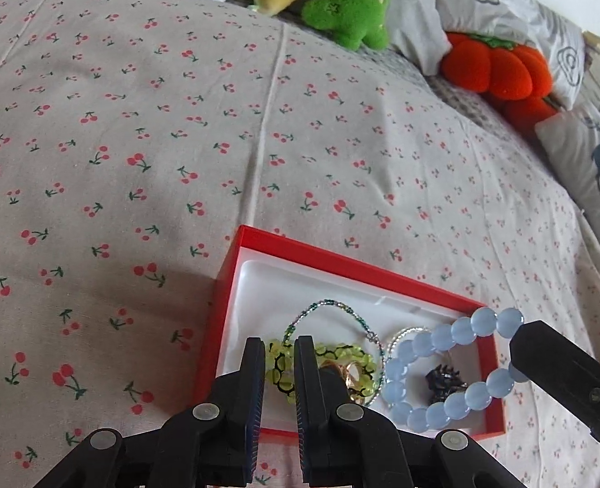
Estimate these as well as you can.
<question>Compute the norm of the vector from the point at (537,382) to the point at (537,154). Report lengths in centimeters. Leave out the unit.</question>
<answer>81.0</answer>
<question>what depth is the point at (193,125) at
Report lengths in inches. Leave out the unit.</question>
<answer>10.0</answer>
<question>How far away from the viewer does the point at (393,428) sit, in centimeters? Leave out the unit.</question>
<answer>7.0</answer>
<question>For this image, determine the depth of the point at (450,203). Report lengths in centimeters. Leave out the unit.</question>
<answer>35.6</answer>
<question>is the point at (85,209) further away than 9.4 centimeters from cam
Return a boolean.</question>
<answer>True</answer>
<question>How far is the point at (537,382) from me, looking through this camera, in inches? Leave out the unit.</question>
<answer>3.3</answer>
